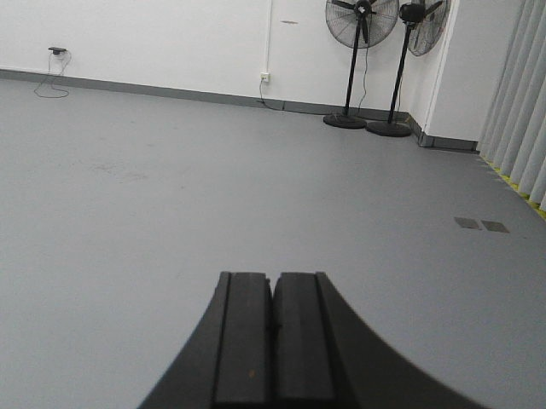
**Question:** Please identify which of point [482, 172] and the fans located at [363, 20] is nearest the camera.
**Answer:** point [482, 172]

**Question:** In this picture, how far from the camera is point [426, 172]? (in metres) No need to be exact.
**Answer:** approx. 2.94 metres

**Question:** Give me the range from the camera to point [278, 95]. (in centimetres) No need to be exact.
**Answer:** approx. 425 centimetres

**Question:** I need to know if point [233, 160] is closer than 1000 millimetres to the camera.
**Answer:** no

